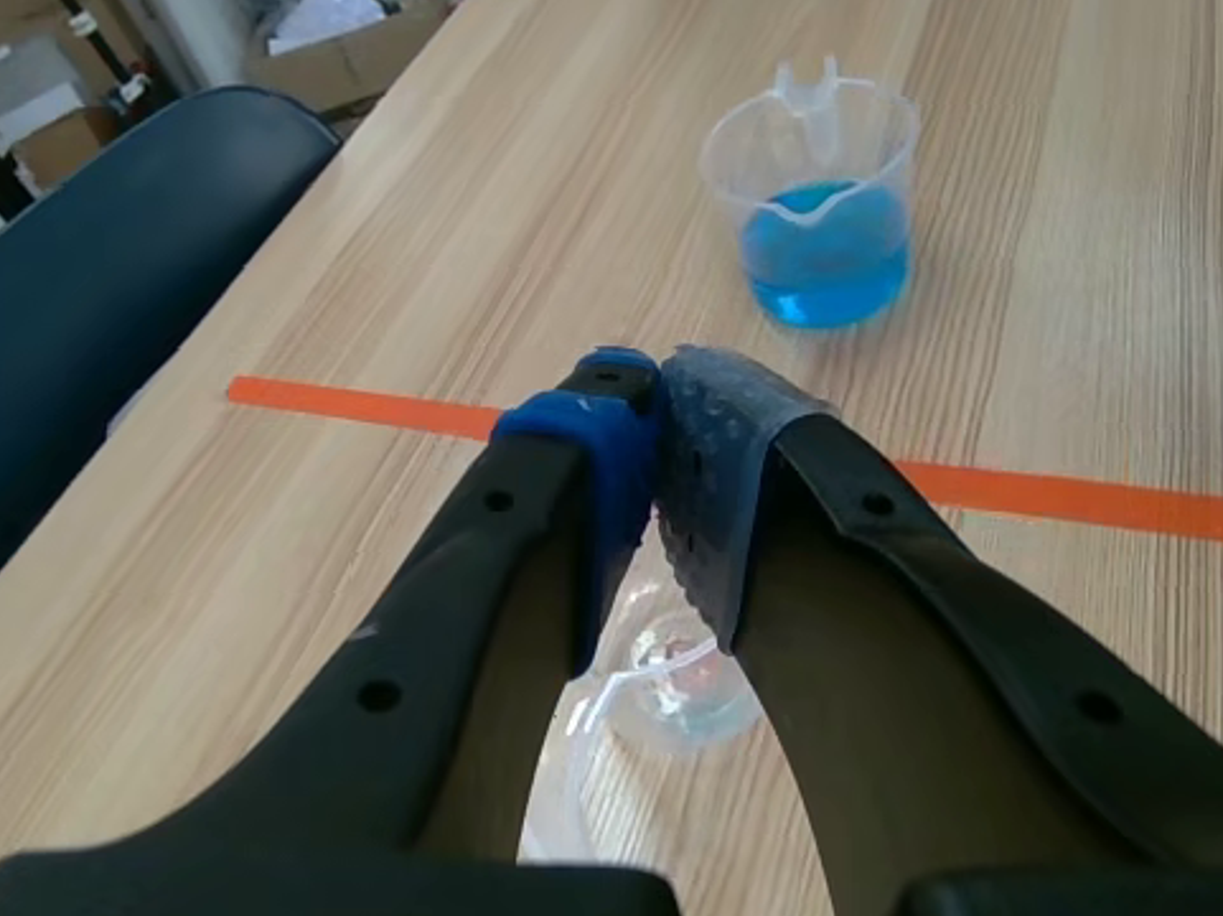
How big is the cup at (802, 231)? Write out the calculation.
True span: about 11.3 cm
Opposite edges: (795, 323), (814, 85)
Span in the image = sqrt((814 - 795)^2 + (323 - 85)^2) = 239 px
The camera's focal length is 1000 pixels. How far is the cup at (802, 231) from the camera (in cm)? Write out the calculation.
Depth = focal length * true span / span in the image = 1000 * 11.3 / 239 = 47.3 cm
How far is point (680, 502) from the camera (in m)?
0.123
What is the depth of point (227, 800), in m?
0.060
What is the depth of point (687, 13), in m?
0.731
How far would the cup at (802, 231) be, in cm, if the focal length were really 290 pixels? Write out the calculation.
Depth = focal length * true span / span in the image = 290 * 11.3 / 239 = 13.7 cm
